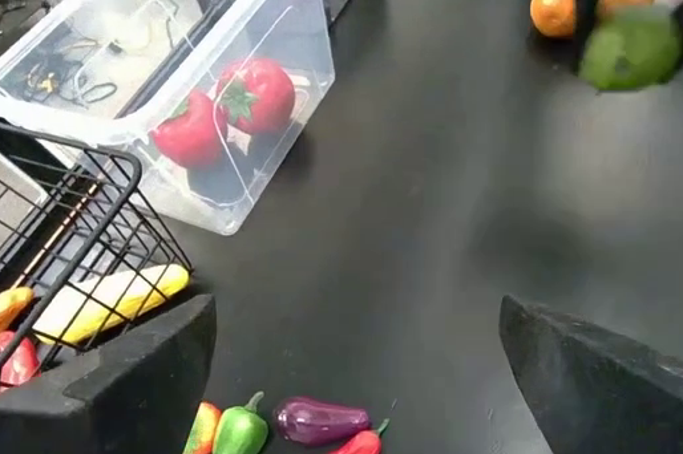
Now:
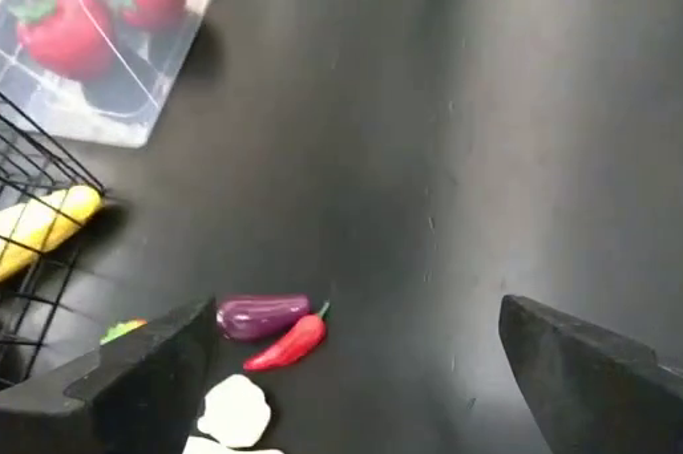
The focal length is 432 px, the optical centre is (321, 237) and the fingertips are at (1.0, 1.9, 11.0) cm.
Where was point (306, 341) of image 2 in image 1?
out of view
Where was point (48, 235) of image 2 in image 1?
[141, 307]
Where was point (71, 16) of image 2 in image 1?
[196, 119]
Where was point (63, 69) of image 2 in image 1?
[177, 158]
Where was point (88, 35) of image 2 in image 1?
[207, 134]
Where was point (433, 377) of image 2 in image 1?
out of view
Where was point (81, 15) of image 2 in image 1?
[206, 119]
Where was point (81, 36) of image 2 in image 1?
[201, 135]
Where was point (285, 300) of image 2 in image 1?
[344, 410]
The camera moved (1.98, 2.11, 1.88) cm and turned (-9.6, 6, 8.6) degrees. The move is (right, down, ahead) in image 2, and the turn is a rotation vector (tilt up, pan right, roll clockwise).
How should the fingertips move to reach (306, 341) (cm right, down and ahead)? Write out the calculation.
Match in image 1: out of view, so can't triangulate
Depth ≈ 24.1 cm
Right of the camera = (x − centre x) × depth / focal length = (306 − 321) × 24.1 / 432 = -0.8 cm
Down from the camera = (y − centre y) × depth / focal length = (341 − 237) × 24.1 / 432 = 5.8 cm
Offset = (right, down, depth) − fingertips = (-0.8, 5.8, 24.1) − (1.0, 1.9, 11.0) = (-1.8, 3.9, 13.1) cm
Would the fingertips close on that exact spot? no
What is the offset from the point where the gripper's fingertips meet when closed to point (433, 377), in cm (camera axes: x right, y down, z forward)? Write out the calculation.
Match in image 1: out of view, so can't triangulate
Depth ≈ 23.0 cm
Right of the camera = (x − centre x) × depth / focal length = (433 − 321) × 23.0 / 432 = 6.0 cm
Down from the camera = (y − centre y) × depth / focal length = (377 − 237) × 23.0 / 432 = 7.5 cm
Offset = (right, down, depth) − fingertips = (6.0, 7.5, 23.0) − (1.0, 1.9, 11.0) = (5.0, 5.6, 12.0) cm
Would the fingertips close on that exact spot? no
